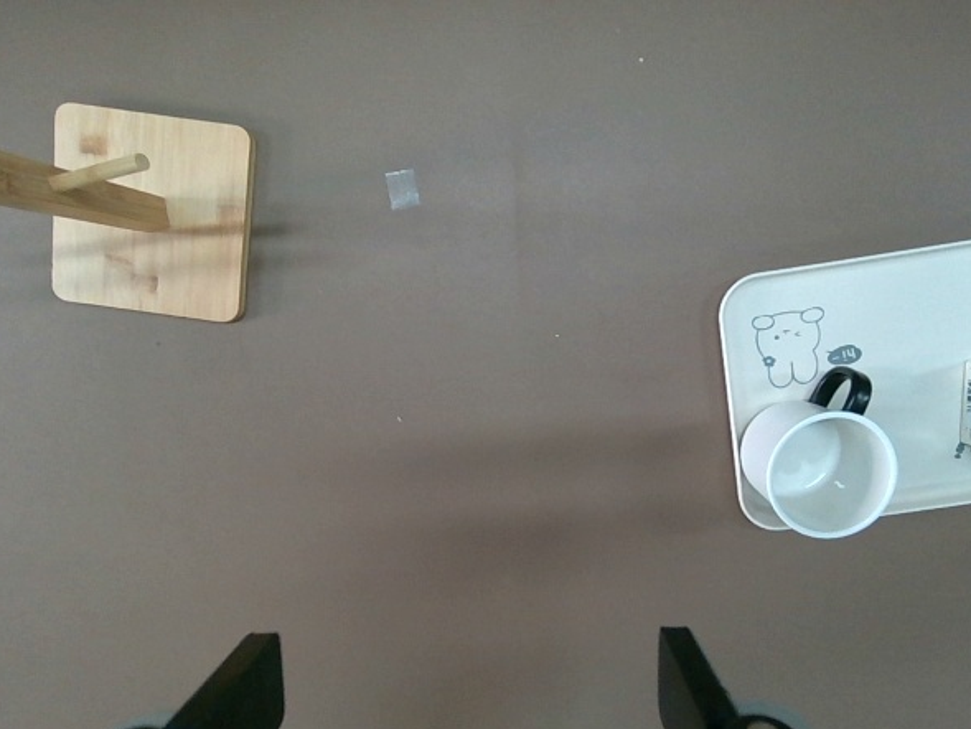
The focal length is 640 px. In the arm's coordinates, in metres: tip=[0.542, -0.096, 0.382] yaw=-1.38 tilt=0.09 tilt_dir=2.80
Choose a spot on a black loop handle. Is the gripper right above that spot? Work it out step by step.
Black loop handle: at (859, 396)
Where the gripper would land: (523, 399)
Gap right in the picture: about 0.252 m
Gap up in the picture: about 0.009 m
Picture right, in the arm's axes = (cos(yaw), sin(yaw)) = (cos(-1.38), sin(-1.38)) = (0.190, -0.982)
Picture up, in the arm's axes = (-sin(yaw), cos(yaw)) = (0.982, 0.190)
Move = gap right * picture right + gap up * picture up = 0.252 * (0.190, -0.982) + 0.009 * (0.982, 0.190) = (0.057, -0.246) m
Target = tip + move = (0.542, -0.096) + (0.057, -0.246) = (0.599, -0.342) m
Distance to move = sqrt(0.057^2 + (-0.246)^2) = 0.253 m
Lined up (within 0.02 m)? 0.253 >= 0.02, so no
